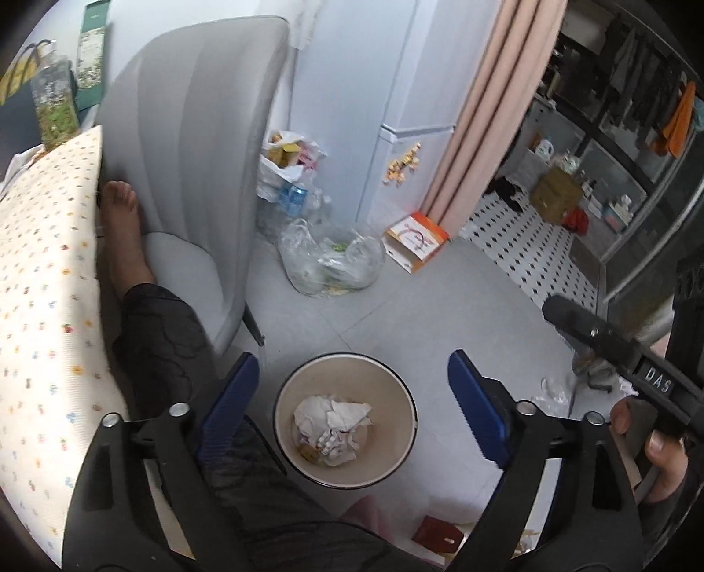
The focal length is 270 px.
> What's nearer the camera in this picture, the orange-and-white box at (415, 240) or the grey chair at (193, 145)?
(a) the orange-and-white box (b) the grey chair
b
> Need depth of the grey floor at (439, 317) from the camera.
(a) 87.2 in (b) 10.0 in (c) 20.6 in (d) 42.4 in
d
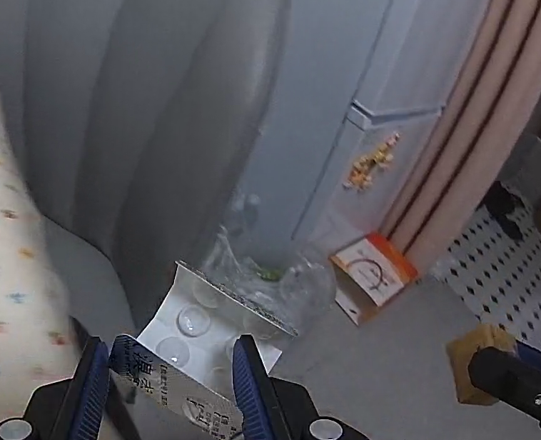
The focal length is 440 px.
> What's nearer the camera in this picture, pixel (370, 399) or the grey chair at (139, 88)?
(a) pixel (370, 399) (b) the grey chair at (139, 88)
b
> Need depth of pixel (281, 146) from the camera.
(a) 66.1 in (b) 100.7 in (c) 43.4 in
c
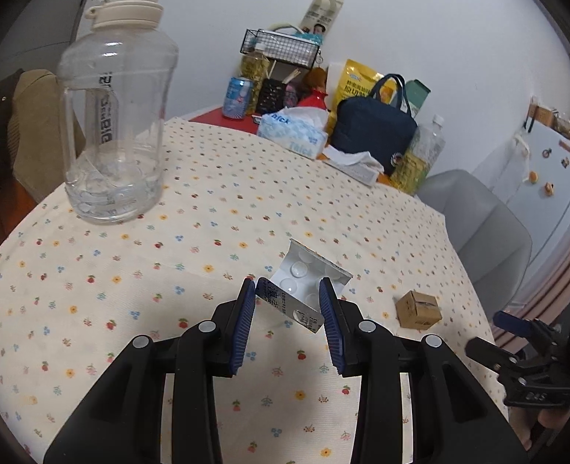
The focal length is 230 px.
> What's nearer the camera in this picture, the small brown cardboard box at (418, 310) or the bent silver blister pack at (298, 286)?
(a) the bent silver blister pack (b) the small brown cardboard box
a
> Need depth of the flowered tablecloth at (175, 249) from the camera.
(a) 22.0 in (b) 12.7 in (c) 7.3 in (d) 38.1 in
c
